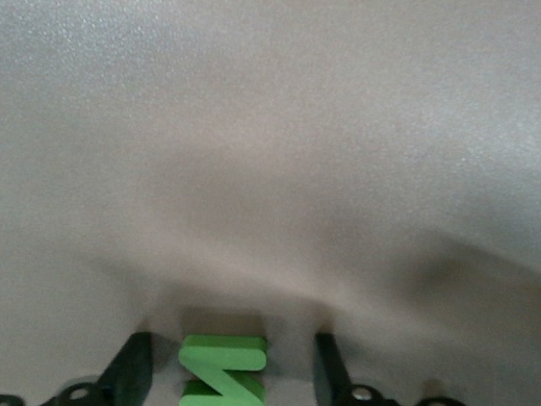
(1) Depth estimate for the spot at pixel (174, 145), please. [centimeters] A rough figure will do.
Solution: Around 13 cm.
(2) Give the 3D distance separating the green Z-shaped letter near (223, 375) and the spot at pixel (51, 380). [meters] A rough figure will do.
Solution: Straight line: 0.07 m.
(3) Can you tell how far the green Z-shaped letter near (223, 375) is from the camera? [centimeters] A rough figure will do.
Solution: Estimated at 14 cm.
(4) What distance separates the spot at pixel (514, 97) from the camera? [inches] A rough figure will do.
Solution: About 5 in from the camera.
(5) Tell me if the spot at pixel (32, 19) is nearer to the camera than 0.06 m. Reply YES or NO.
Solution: NO
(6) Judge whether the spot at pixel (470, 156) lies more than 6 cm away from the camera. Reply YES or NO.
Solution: YES
